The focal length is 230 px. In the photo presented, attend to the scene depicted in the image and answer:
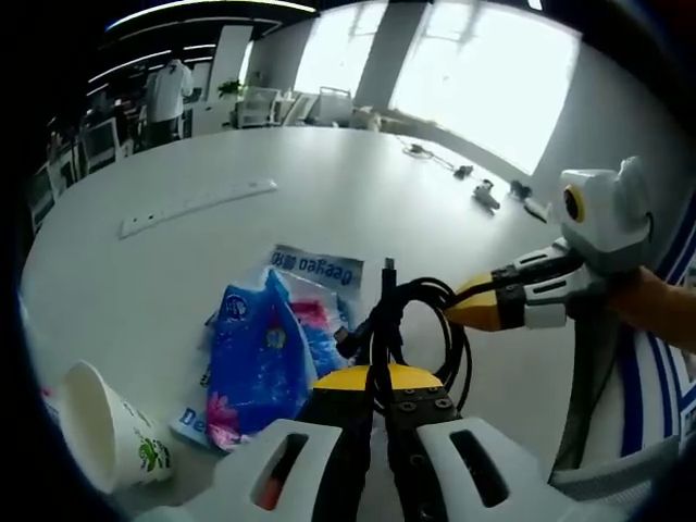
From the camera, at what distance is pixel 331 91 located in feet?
5.558

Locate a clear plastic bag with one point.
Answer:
(261,348)

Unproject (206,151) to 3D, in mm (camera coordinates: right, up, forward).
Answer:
(-451, 317, 448)

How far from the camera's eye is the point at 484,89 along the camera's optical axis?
150.6cm

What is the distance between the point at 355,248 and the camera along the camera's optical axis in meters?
0.302

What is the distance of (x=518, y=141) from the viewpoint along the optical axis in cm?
154.3

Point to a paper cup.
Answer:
(103, 440)

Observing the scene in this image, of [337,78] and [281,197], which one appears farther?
[337,78]

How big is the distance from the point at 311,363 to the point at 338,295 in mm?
89

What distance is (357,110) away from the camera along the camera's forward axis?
1789 mm

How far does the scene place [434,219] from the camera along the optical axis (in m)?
0.443

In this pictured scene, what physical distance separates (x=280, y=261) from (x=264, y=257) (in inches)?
1.19

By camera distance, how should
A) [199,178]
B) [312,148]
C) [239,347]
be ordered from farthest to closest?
1. [312,148]
2. [199,178]
3. [239,347]

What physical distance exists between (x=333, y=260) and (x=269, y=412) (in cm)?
16.1

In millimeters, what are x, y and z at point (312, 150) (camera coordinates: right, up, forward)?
(-170, 338, 589)

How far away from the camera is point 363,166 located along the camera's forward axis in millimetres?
578

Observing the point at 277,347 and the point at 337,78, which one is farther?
the point at 337,78

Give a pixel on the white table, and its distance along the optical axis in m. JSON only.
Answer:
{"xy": [326, 185], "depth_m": 0.428}

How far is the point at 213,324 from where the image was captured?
14.9 cm

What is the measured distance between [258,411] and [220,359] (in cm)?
4.7

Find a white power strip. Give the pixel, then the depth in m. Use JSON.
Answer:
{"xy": [196, 204], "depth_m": 0.280}
